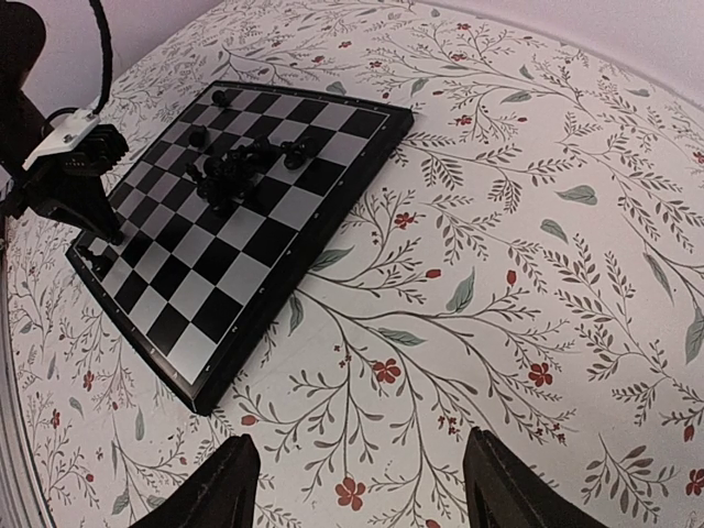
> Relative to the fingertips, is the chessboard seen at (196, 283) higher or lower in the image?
higher
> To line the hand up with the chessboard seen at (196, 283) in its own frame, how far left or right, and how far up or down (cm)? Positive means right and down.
(-11.7, 3.9)
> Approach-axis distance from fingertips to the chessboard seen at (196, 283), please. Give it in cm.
16.8
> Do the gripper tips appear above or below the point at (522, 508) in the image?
above
